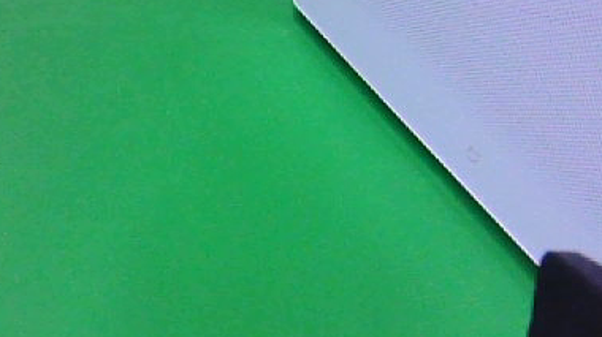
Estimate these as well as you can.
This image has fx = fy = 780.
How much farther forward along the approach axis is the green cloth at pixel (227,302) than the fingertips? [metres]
0.245 metres.
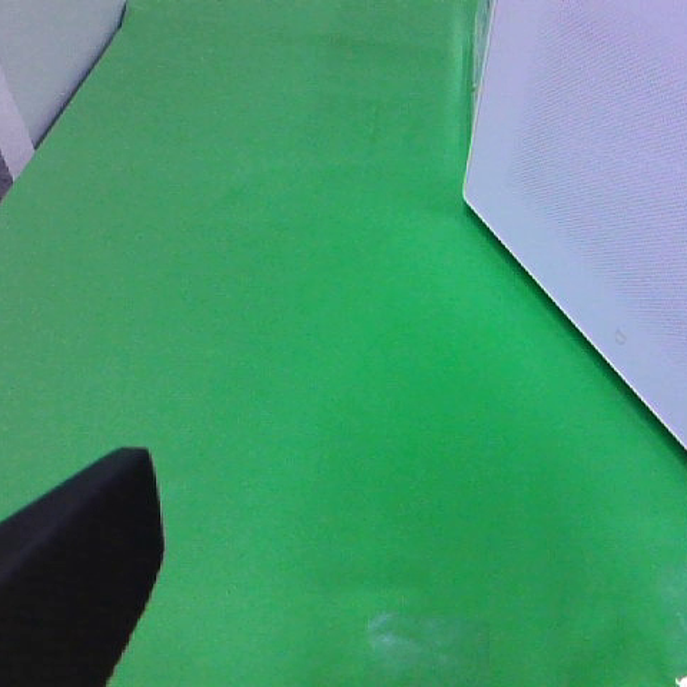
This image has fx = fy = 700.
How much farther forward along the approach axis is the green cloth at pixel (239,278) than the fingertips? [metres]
0.362 metres.
